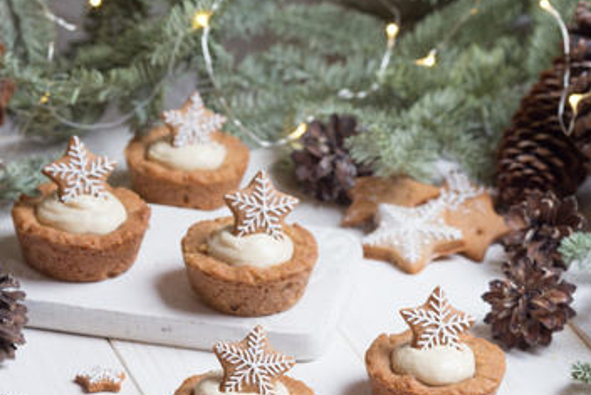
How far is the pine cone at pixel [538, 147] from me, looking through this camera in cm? I'd estimate 96.5 centimeters.
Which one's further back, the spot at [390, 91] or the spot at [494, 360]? The spot at [390, 91] sits farther back.
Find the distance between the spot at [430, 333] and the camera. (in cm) 79.9 centimeters from the camera.
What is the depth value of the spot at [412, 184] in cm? I'd say 97.0 centimeters.
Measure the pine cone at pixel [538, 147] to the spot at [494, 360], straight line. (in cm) Roughly 19.5 centimeters.
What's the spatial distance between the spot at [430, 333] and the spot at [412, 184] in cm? Somewhere around 19.0 centimeters.
